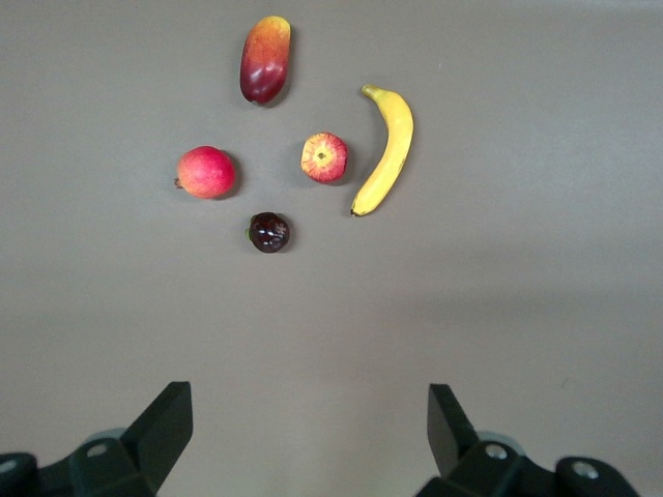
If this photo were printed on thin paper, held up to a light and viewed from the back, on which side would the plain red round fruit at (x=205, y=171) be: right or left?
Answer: right
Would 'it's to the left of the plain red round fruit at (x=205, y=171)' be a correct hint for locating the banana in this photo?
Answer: no
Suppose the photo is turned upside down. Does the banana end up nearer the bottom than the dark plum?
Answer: yes
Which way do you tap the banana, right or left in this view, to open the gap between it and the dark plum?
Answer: right
